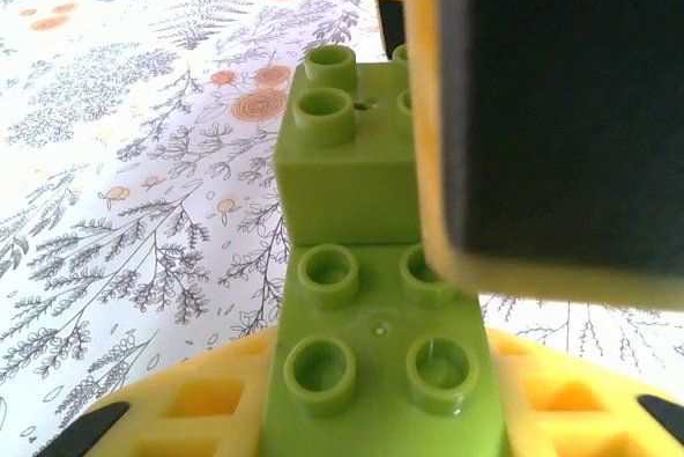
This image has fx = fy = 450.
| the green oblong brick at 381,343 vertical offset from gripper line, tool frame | 2.3 cm up |
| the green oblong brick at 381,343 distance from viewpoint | 6.4 cm |
